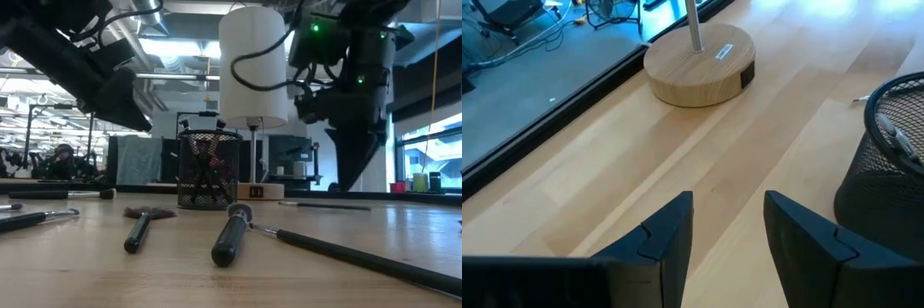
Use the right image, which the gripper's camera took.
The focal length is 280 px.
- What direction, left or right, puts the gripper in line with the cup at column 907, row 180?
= right
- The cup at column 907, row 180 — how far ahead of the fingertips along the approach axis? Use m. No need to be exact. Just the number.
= 0.03
